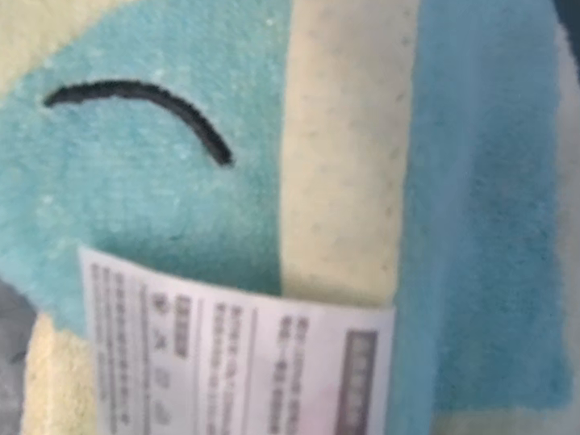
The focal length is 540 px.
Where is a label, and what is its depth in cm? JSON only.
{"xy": [244, 382], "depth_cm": 8.4}
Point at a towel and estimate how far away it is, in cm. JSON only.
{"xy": [211, 46], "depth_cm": 9.4}
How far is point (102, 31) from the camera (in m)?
0.091
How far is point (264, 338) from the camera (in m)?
0.082
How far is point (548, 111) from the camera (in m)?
0.122
